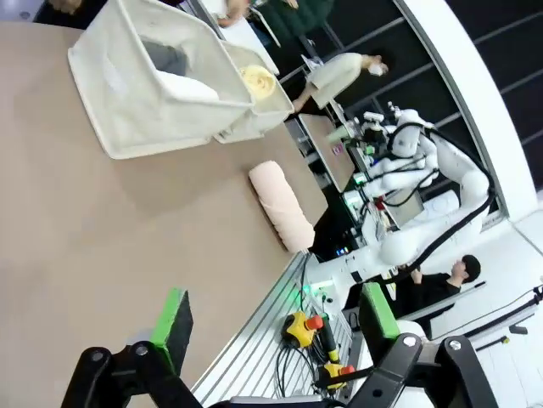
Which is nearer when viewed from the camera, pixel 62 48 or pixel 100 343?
pixel 100 343

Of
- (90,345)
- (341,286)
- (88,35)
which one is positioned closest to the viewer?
(90,345)

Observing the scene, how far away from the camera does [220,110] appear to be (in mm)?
474

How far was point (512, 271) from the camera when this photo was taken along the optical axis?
2.726m

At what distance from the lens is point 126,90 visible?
0.347m

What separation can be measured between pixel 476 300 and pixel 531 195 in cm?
217.4

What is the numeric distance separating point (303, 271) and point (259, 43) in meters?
1.218

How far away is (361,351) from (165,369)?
1219 mm

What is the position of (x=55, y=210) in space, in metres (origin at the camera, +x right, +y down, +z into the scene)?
(-0.239, 0.002, 0.283)

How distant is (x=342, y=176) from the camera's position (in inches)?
88.28

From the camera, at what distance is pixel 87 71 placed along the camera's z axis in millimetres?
359

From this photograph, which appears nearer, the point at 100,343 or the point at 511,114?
the point at 100,343

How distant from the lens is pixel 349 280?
1011mm

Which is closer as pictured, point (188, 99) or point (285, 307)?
point (188, 99)

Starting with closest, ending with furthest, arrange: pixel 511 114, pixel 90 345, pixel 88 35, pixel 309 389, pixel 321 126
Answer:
pixel 90 345, pixel 88 35, pixel 309 389, pixel 321 126, pixel 511 114

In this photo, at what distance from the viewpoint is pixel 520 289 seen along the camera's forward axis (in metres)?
2.398

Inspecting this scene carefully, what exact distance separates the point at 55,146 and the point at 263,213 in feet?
1.559

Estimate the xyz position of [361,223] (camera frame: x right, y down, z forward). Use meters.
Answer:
(0.658, 0.103, 2.193)

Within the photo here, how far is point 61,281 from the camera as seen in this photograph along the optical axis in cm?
25.8

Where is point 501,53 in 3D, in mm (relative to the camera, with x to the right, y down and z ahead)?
(3126, -2105, 2952)

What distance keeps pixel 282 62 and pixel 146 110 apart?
410.1 cm

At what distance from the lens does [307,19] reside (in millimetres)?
2170

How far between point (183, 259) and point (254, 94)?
1.215ft
